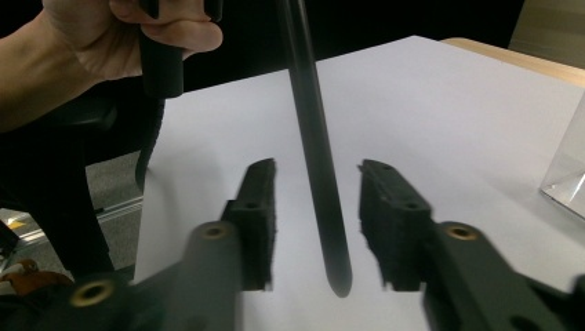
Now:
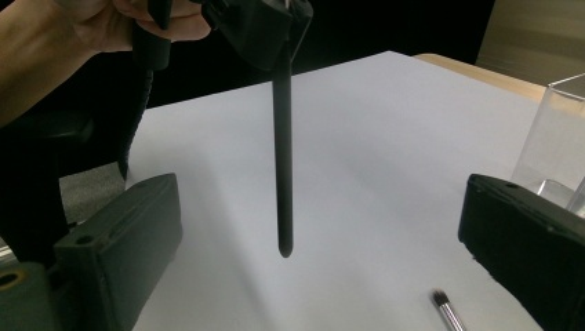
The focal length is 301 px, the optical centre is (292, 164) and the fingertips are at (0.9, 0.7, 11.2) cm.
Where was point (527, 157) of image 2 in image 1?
[568, 146]
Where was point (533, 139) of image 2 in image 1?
[578, 125]
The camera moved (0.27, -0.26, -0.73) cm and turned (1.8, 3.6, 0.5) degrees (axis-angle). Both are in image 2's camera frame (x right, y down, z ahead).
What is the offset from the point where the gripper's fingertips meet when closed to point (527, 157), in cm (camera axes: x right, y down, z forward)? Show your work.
In image 1: (568, 146)
Lens distortion: small
With the camera's turn undone = (568, 146) rotated by (-1.8, -3.6, -0.5) degrees = (535, 154)
Parallax in x = 535 - 527 = 8 px, too small to triangulate
Depth by eye: about 22.1 cm
Right of the camera: about 17.5 cm
Down from the camera: about -0.5 cm
Offset = (right, down, depth) - fingertips = (17.5, -0.5, 22.1) - (0.9, 0.7, 11.2) = (16.6, -1.2, 10.9) cm
Would the fingertips close on that exact spot? no
